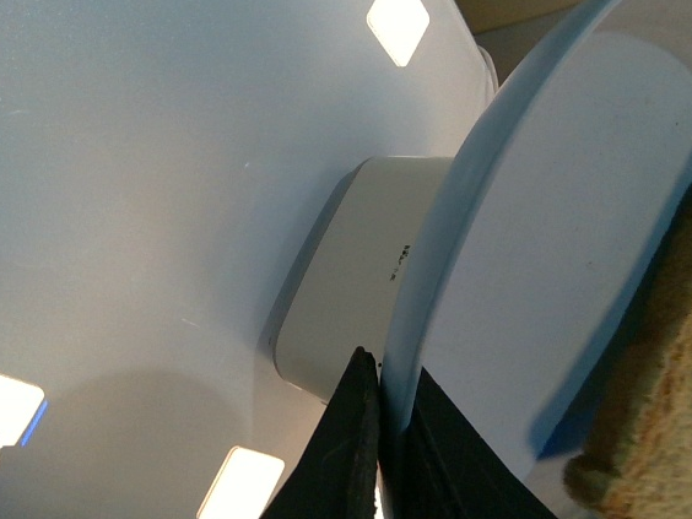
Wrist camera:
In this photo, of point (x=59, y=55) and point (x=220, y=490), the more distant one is point (x=220, y=490).
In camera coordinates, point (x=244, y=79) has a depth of 0.42m.
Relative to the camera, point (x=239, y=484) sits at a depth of 0.46m.
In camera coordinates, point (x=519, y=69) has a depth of 0.08m.
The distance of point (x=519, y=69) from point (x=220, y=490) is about 0.46m.
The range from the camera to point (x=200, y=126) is 0.39m.
